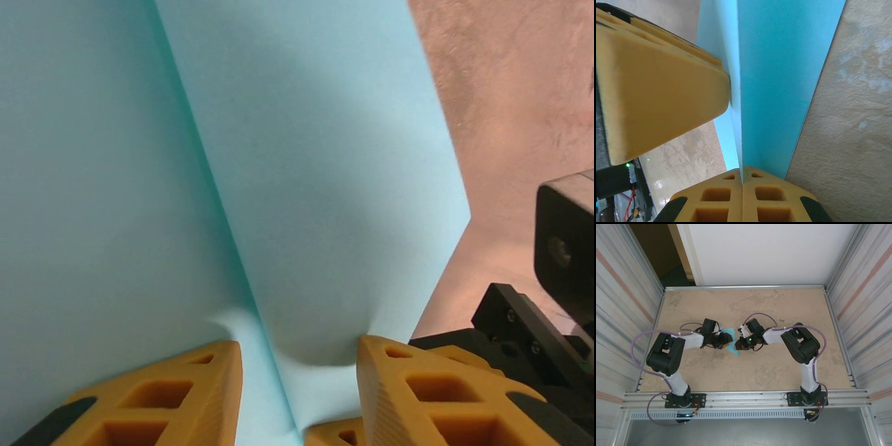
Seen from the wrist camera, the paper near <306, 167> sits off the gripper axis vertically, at 0.05m up.
